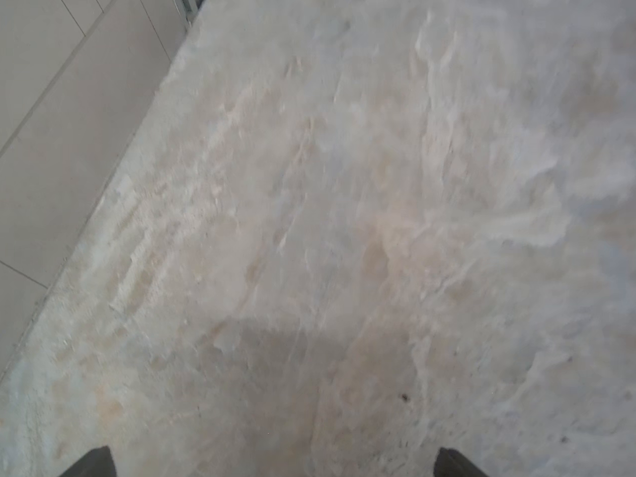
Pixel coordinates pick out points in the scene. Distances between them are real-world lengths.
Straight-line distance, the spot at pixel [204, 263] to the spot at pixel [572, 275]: 21.1cm.
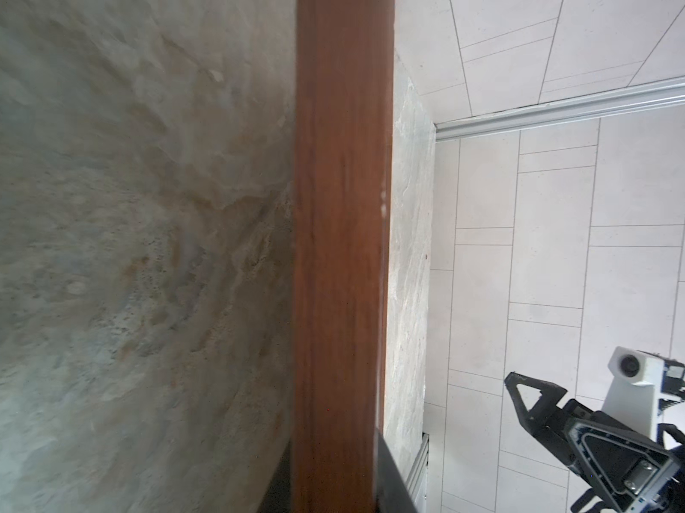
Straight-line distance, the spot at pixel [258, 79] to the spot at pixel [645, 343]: 78.8cm.
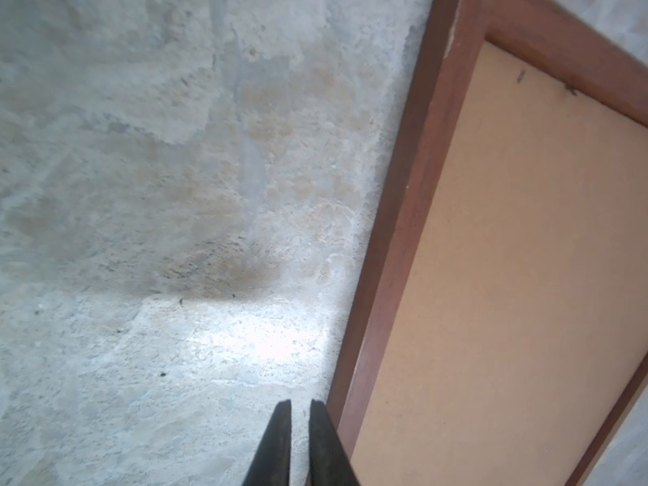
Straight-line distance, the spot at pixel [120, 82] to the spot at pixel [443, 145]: 11.9cm.
